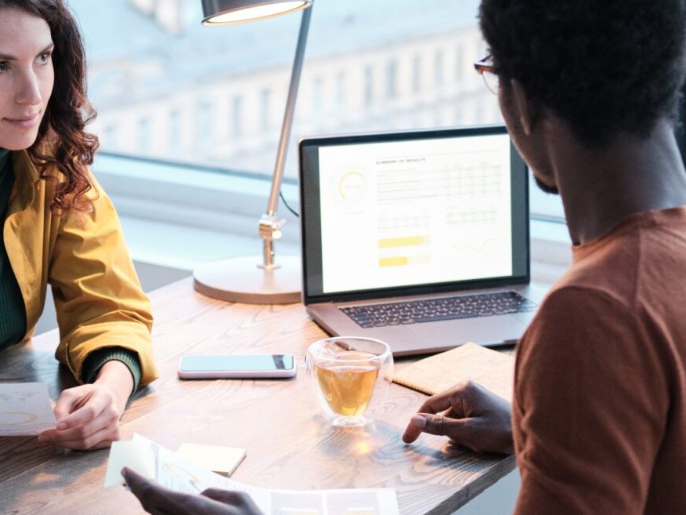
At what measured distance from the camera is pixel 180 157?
2963 mm

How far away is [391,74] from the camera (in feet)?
8.46

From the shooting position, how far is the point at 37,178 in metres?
1.66

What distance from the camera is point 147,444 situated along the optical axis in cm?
123

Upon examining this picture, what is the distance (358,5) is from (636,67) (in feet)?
5.66

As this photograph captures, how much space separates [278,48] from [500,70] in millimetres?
1810

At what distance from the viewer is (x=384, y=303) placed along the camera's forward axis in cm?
184

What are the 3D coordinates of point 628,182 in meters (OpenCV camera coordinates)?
(0.25, -0.07, 0.94)

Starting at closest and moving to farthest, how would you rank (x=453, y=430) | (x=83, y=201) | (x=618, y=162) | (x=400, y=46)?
(x=618, y=162) → (x=453, y=430) → (x=83, y=201) → (x=400, y=46)

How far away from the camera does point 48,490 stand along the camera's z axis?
1268 millimetres

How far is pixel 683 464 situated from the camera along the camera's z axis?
2.95ft

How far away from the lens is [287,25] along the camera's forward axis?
267cm

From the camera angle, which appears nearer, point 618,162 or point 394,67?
point 618,162

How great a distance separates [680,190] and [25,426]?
0.82 metres

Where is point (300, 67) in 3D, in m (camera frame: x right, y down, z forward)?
(-0.08, -0.35, 1.94)

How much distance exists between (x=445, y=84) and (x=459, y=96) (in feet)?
0.14

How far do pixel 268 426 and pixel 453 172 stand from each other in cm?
64

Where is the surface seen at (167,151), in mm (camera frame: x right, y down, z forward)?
(-486, -293, 2971)

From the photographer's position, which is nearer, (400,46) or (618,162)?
(618,162)

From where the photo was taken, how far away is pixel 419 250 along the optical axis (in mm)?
1871

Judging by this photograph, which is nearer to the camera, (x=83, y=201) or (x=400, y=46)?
(x=83, y=201)

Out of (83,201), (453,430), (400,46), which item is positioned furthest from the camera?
(400,46)

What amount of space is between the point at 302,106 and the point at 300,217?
3.04 feet
